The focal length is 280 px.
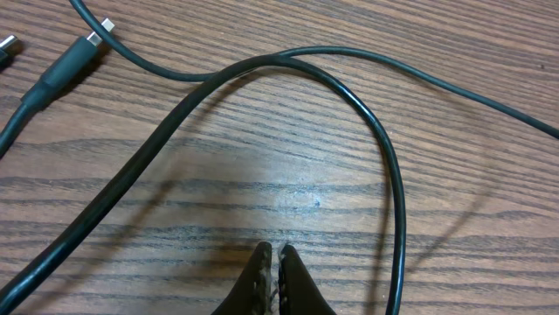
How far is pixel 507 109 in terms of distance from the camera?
156 millimetres

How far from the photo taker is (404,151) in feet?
0.48

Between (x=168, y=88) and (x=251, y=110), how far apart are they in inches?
1.60

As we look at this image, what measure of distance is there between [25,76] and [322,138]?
13.9 cm

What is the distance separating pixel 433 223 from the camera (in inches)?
5.64

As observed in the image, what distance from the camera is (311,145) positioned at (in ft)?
0.46

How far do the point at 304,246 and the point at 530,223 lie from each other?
0.12 meters

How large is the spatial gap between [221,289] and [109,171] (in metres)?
0.07

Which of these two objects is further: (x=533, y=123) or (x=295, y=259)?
(x=533, y=123)

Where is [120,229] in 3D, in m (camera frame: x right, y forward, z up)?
(-0.069, 0.121, -0.031)

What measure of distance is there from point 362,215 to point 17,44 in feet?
0.59

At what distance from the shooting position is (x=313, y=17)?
0.503 ft

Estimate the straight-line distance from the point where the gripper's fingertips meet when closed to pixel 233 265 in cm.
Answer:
3.9

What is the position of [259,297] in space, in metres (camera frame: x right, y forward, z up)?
(-0.004, 0.062, -0.030)

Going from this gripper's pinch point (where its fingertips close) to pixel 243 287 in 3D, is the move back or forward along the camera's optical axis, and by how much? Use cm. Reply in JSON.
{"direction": "back", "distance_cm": 3.1}

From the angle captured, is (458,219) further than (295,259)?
Yes

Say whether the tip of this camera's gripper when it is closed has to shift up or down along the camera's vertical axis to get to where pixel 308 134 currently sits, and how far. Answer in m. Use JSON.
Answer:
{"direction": "up", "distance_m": 0.046}

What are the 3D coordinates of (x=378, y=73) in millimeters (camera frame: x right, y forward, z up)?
(53, 153, 46)

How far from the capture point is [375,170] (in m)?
0.14

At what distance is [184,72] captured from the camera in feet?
0.45

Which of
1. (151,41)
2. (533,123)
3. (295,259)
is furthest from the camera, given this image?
(533,123)

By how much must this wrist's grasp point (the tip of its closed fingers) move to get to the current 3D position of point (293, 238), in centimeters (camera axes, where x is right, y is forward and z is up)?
(0.7, 3.6, -0.3)

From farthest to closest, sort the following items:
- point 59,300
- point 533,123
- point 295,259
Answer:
point 533,123
point 59,300
point 295,259

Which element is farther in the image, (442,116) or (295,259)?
(442,116)

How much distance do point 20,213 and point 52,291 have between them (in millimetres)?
35

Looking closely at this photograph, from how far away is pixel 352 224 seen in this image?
137 millimetres

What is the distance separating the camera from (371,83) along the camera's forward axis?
15.2 cm
